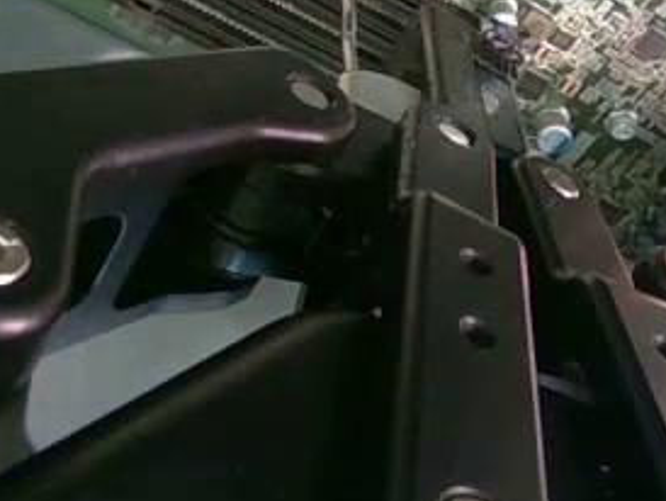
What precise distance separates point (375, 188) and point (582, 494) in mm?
44

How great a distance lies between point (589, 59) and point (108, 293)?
0.15 metres

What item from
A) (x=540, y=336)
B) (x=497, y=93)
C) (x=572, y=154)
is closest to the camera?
(x=540, y=336)

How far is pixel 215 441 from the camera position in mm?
73

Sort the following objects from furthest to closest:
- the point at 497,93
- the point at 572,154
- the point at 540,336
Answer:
the point at 572,154 > the point at 497,93 > the point at 540,336

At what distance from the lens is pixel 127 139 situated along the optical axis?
3.51 inches

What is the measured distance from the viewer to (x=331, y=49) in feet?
0.71

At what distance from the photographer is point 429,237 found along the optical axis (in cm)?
9.3

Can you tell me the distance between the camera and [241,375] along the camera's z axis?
0.08 m

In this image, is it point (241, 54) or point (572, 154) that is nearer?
point (241, 54)

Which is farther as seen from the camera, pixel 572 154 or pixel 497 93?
pixel 572 154

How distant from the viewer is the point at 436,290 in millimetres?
86

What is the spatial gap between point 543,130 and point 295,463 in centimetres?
16.1

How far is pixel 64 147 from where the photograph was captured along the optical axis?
3.32 inches

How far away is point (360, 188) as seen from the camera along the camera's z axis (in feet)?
0.37

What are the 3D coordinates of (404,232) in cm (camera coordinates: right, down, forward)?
(0.7, -0.2, 9.5)

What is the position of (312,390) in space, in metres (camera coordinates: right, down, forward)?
(-0.002, 0.011, 0.081)

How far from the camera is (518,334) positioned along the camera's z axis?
0.09 meters

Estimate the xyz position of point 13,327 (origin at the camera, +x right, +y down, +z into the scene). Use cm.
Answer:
(-2.2, 0.5, 6.9)

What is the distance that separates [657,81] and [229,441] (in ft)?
0.58

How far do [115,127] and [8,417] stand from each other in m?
0.03

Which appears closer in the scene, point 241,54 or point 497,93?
point 241,54
